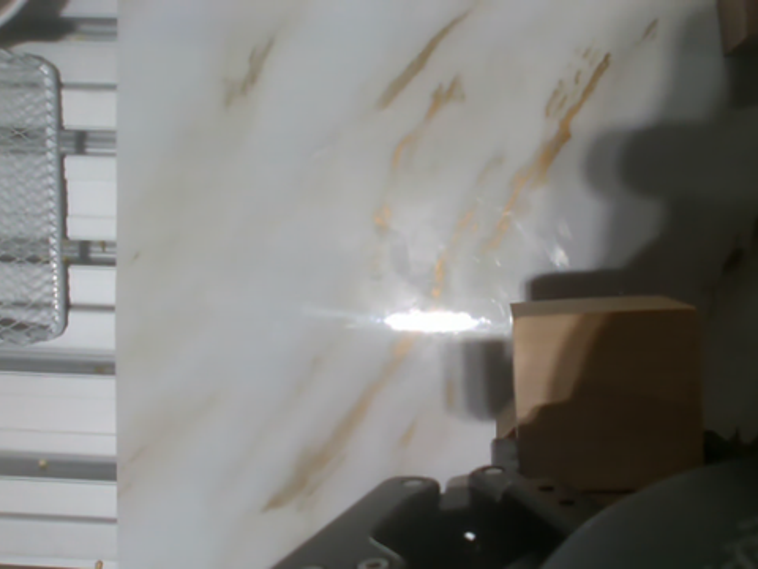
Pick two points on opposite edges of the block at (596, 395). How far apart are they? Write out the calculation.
Real span: about 4.9 cm
Endpoints: (515, 395), (700, 395)
Apparent span = 700 - 515 = 185 px
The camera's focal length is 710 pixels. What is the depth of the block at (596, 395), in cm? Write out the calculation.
Depth = focal length * real span / apparent span = 710 * 4.9 / 185 = 18.8 cm
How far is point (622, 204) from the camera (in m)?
0.285
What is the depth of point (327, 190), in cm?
28.8
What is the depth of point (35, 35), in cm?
28.9
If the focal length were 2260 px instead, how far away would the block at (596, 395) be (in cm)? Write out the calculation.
Depth = focal length * real span / apparent span = 2260 * 4.9 / 185 = 59.9 cm
